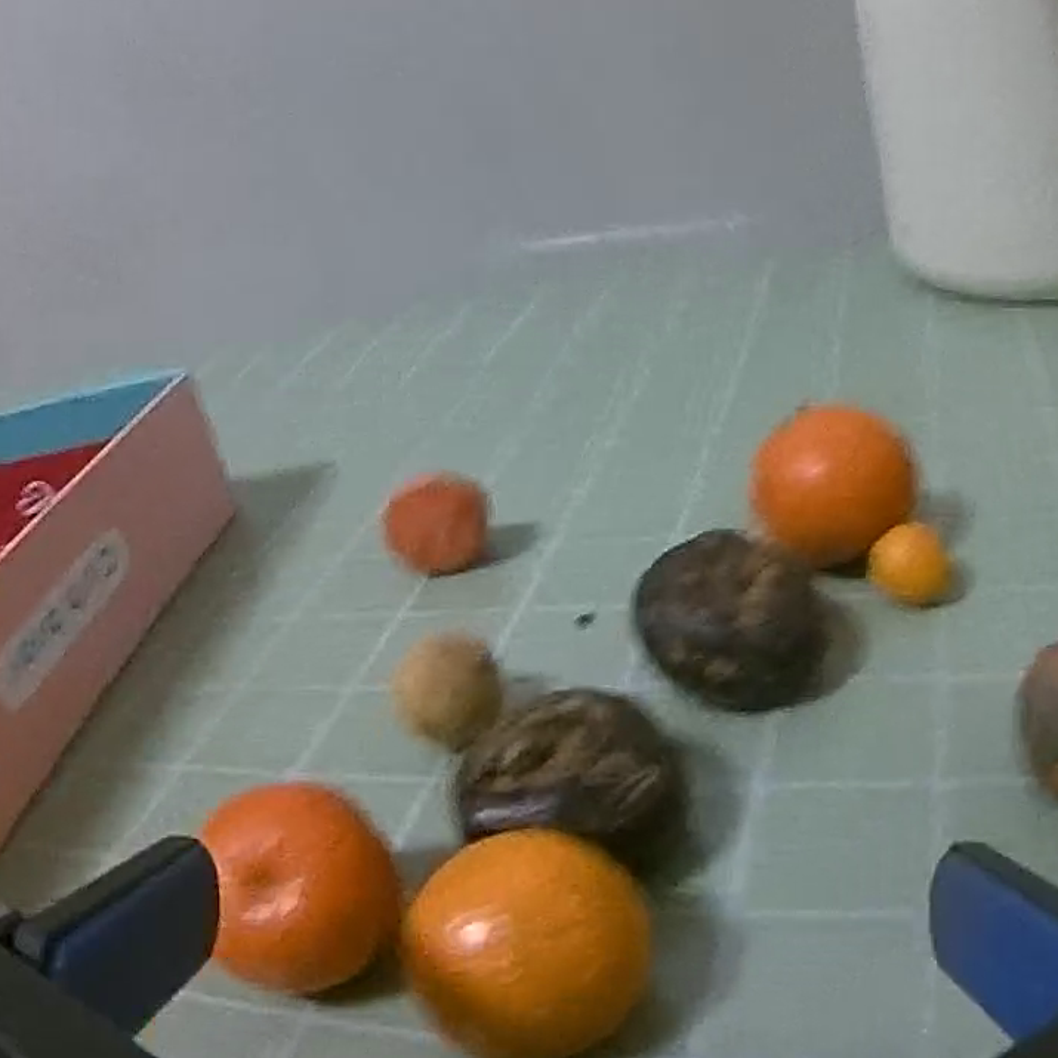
> If a person carried the blurred orange located at (x=529, y=947) to the reddish fruit located at (x=437, y=521), would they be moving it farther from the camera or closer to the camera?
farther
> Should the white jug be moved right or left so that it lands in the horizontal middle of the photo?
left
> Answer farther or closer: relative to the camera, which way must the blurred orange located at (x=529, y=947) move to reach the white jug?
farther
> In the frame, is the blurred orange located at (x=529, y=947) to the right or to the left of the white jug?
left
> Is the width of the reddish fruit located at (x=437, y=521) smaller than 0.013 meters? (Y/N)
N.
> Would the robot find the blurred orange located at (x=529, y=947) narrow enough for its fingers, which open to 0.08 meters? (Y/N)
Y.
> Down or up: in the picture, where is the blurred orange located at (x=529, y=947) compared with the reddish fruit located at (x=437, y=521)?
down
